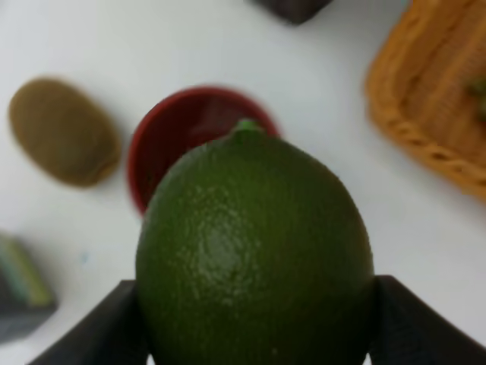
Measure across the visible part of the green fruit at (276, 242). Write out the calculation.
Physical span ≈ 5.2 cm
Edges: (139, 242), (368, 242)
Apparent span = 368 − 139 = 229 px
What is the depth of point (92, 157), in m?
0.311
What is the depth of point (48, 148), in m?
0.301
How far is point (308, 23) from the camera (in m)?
0.349
